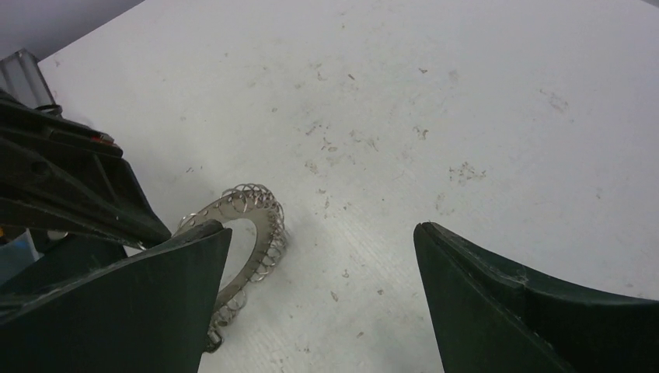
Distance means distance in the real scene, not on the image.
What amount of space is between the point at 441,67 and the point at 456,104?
62 millimetres

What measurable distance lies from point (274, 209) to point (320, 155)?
0.130 m

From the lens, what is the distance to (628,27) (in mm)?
418

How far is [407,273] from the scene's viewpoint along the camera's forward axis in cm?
32.8

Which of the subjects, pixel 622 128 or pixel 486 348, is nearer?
pixel 486 348

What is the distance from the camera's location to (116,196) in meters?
0.227

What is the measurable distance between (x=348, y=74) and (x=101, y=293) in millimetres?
420

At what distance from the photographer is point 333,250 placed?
1.141ft

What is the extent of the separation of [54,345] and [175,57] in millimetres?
537

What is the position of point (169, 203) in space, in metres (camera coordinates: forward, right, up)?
(0.399, -0.188, -0.020)

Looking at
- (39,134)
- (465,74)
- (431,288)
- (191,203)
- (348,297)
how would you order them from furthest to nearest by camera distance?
1. (465,74)
2. (191,203)
3. (348,297)
4. (39,134)
5. (431,288)

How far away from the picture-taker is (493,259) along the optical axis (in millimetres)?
94

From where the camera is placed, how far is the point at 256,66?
1.562 ft

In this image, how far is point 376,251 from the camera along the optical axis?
13.44 inches

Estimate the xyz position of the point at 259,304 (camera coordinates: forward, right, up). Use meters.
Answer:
(0.335, -0.067, -0.118)

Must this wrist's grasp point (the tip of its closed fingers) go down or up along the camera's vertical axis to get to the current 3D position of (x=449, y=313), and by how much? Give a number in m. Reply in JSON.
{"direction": "down", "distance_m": 0.023}

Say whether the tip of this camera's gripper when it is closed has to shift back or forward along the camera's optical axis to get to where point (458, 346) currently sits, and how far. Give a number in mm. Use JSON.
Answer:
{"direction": "back", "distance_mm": 49}

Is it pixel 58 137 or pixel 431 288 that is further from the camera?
pixel 58 137

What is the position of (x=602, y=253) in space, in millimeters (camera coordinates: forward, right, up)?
(312, 258, -63)

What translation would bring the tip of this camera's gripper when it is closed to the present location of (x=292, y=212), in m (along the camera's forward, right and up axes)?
(0.223, -0.035, -0.011)

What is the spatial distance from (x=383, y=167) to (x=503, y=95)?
0.172 m

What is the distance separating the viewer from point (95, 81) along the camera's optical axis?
51.0 cm

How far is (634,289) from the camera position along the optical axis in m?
0.296

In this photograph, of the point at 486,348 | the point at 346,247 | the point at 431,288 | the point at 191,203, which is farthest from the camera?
the point at 191,203

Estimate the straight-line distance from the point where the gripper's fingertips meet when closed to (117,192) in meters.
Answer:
0.167

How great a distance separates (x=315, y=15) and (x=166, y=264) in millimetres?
497

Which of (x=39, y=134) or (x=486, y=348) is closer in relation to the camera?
(x=486, y=348)
